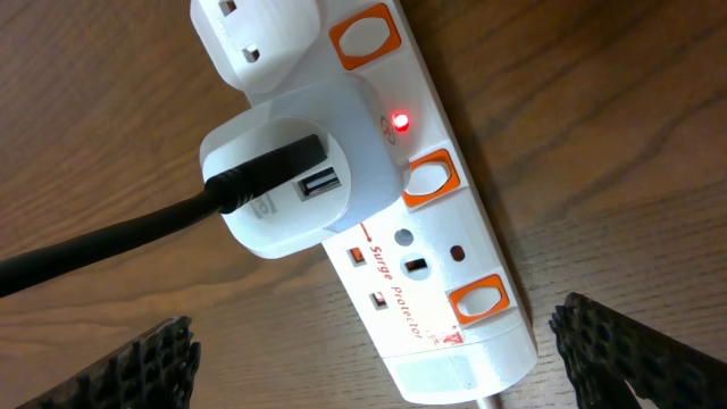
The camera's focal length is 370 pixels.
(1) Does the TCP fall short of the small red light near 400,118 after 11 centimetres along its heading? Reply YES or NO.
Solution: NO.
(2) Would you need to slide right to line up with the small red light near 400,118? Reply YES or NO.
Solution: YES.
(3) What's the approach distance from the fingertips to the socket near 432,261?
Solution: 5.1 centimetres or so.
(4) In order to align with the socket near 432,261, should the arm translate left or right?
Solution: I'm going with right.
